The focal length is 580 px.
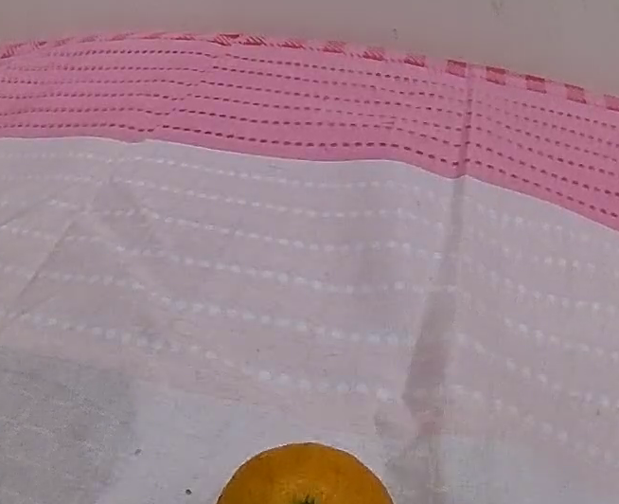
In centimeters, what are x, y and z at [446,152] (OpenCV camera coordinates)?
(6.0, -4.6, 25.4)

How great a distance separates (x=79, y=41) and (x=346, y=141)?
0.247 meters

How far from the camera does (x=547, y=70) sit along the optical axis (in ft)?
1.111

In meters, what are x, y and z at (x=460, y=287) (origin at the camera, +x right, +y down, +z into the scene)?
(0.048, 0.010, 0.180)

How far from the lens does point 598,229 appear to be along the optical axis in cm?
21.6

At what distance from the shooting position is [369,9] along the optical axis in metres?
0.348

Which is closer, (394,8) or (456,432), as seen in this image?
(456,432)

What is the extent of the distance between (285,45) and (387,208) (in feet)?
0.618

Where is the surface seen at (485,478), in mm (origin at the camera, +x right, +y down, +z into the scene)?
(42, 52, 126)

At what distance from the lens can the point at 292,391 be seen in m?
0.148

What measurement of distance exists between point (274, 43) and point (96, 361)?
0.869 ft

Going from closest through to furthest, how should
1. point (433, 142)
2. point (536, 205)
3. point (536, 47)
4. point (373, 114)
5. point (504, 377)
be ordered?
1. point (504, 377)
2. point (536, 205)
3. point (433, 142)
4. point (373, 114)
5. point (536, 47)

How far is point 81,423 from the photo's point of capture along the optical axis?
139mm

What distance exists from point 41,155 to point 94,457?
6.92 inches

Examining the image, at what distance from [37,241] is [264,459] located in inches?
5.53

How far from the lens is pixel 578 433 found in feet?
0.452

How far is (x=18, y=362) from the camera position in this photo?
15.5cm

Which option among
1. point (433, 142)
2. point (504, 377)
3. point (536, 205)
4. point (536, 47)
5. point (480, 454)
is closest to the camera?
point (480, 454)

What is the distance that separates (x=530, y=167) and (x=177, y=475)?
20.2cm

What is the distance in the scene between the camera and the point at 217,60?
1.112 ft

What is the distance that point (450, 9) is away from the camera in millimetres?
334

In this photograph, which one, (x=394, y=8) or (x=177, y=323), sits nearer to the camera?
(x=177, y=323)

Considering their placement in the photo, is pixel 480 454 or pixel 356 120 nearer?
pixel 480 454
